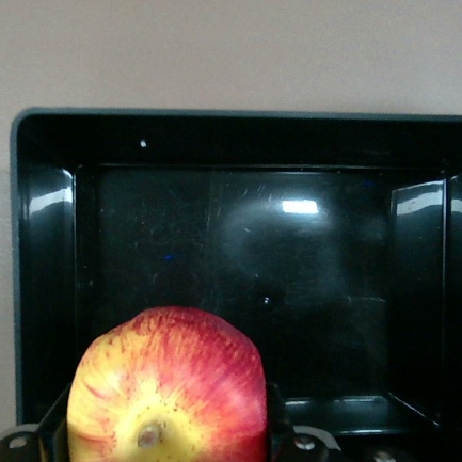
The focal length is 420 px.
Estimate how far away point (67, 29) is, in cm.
32.1
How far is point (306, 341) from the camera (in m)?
0.34
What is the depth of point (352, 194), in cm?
33.4
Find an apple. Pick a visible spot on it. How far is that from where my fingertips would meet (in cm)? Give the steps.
Where the fingertips would meet: at (172, 416), depth ≈ 16.4 cm
Apple: at (166, 411), depth ≈ 12.0 cm
Ahead = object depth − fingertip depth = 12.0 − 16.4 = -4.4 cm
Right of the fingertips ≈ 0.1 cm
Down from the fingertips ≈ -1.8 cm
Straight-line distance = √(ahead² + right² + down²) = √((-4.4)² + 0.1² + (-1.8)²) = 4.8 cm
